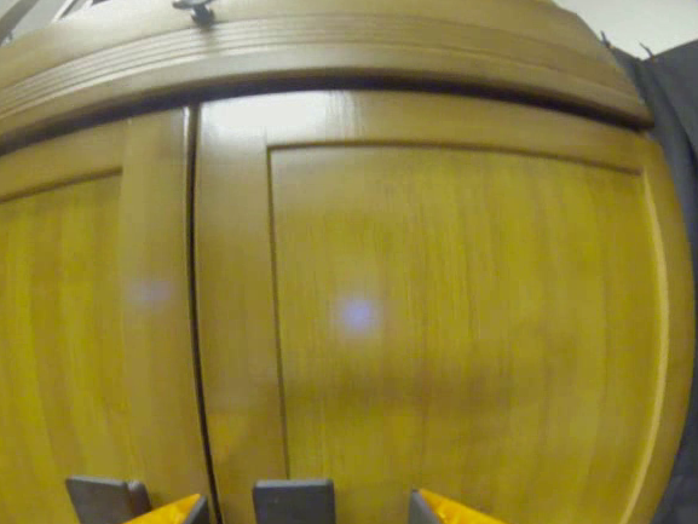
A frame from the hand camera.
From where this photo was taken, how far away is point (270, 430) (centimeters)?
About 14.5 cm
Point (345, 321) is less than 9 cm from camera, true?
No
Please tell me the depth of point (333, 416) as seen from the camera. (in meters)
About 0.149 m
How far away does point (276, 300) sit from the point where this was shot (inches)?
About 6.2 in
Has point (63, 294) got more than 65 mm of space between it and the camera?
Yes
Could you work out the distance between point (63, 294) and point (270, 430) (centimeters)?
About 12.4 cm
